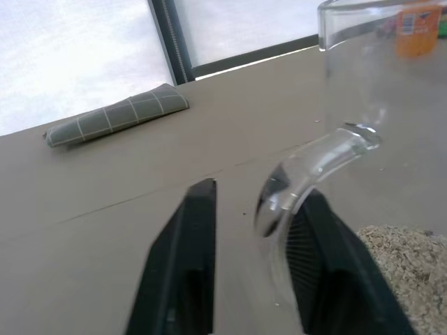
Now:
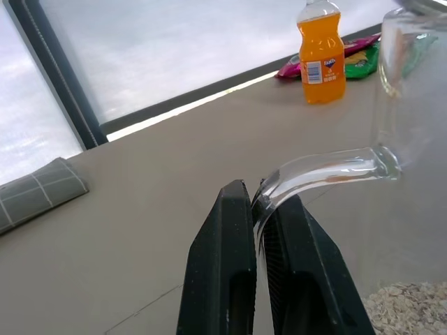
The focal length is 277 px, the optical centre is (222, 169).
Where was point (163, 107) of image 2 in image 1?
[248, 58]
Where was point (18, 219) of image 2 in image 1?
[142, 117]
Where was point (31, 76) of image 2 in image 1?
[144, 19]
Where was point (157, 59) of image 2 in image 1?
[250, 10]
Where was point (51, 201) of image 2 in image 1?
[163, 109]
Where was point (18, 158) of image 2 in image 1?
[127, 88]
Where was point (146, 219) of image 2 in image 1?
[237, 124]
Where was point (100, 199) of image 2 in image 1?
[199, 113]
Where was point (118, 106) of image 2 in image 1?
[210, 52]
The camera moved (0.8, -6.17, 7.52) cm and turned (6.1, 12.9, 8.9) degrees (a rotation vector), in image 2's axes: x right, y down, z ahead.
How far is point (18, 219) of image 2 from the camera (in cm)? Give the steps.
Match in image 1: (142, 117)
Lens distortion: small
Corrected for the turn = (142, 117) rotated by (-6.1, -12.9, -8.9) degrees = (64, 163)
Parallax in y = 163 - 219 = -56 px
Pixels from centre = 163 - 169 = -6 px
Depth = (focal length · move down - pixels from centre · move ahead) / parallax = (277 · (-6.17) - (-6) · 7.52) / (-56) = (-1709.09 - (-45.12)) / (-56) = -1663.97 / (-56) = 29.7 cm
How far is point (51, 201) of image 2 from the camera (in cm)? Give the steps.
Match in image 1: (163, 109)
Lens distortion: small
Corrected for the turn = (163, 109) rotated by (-6.1, -12.9, -8.9) degrees = (88, 151)
Parallax in y = 151 - 201 = -50 px
Pixels from centre = 151 - 169 = -18 px
Depth = (focal length · move down - pixels from centre · move ahead) / parallax = (277 · (-6.17) - (-18) · 7.52) / (-50) = (-1709.09 - (-135.36)) / (-50) = -1573.73 / (-50) = 31.5 cm
